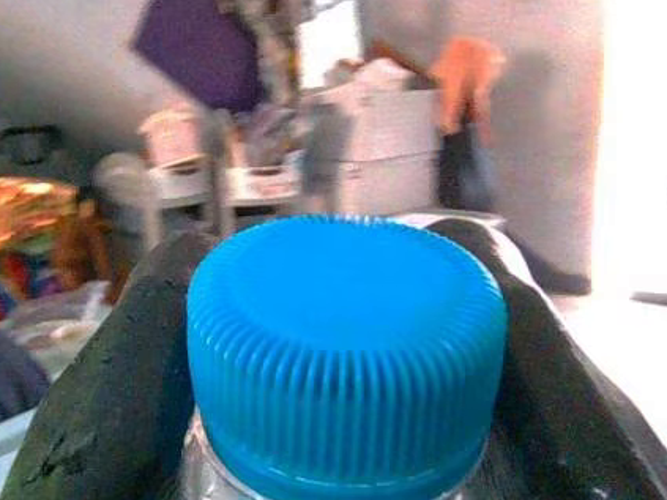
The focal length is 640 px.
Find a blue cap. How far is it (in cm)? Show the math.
Location: (349, 335)
Opposite edges: (191, 366), (500, 366)
Span in the image = 500 − 191 = 309 px
True span ≈ 2.9 cm
Distance = focal length × true span / span in the image = 640 × 2.9 / 309 = 6.0 cm
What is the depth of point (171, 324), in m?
0.066
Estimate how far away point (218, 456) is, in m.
0.065
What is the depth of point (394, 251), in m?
0.067
